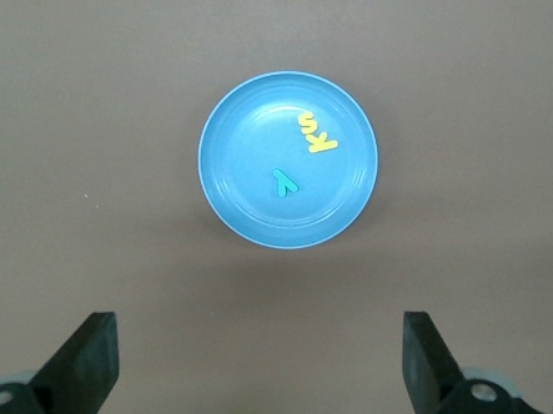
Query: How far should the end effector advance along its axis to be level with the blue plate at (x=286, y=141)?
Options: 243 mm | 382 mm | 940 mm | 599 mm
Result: 382 mm
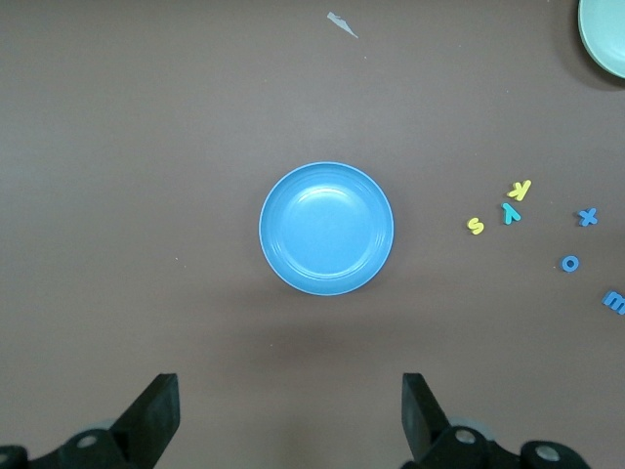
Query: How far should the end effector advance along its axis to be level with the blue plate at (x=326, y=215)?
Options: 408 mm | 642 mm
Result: 408 mm
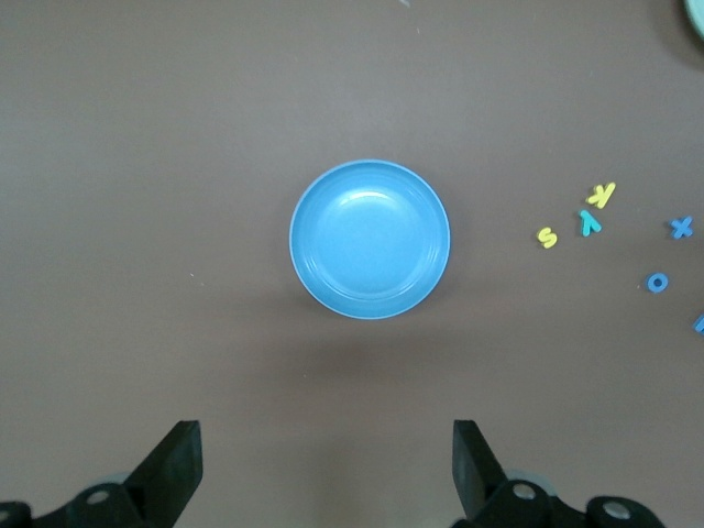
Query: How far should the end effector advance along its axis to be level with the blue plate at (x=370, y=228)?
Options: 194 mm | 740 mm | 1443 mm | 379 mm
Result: 379 mm
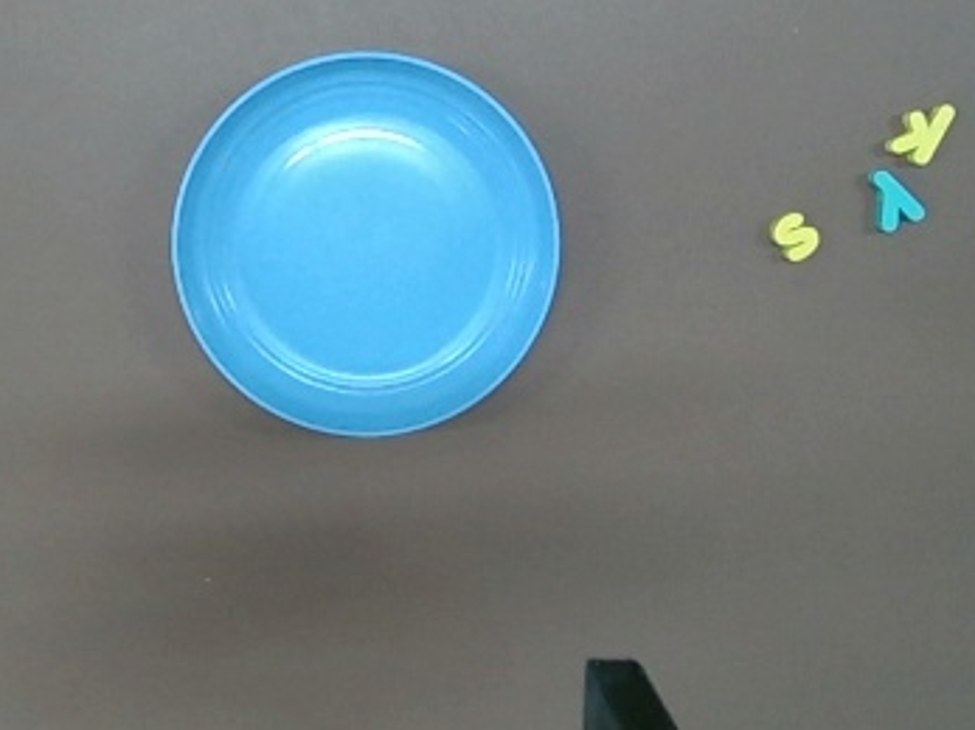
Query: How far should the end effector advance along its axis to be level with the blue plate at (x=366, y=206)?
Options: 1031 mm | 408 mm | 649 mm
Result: 408 mm
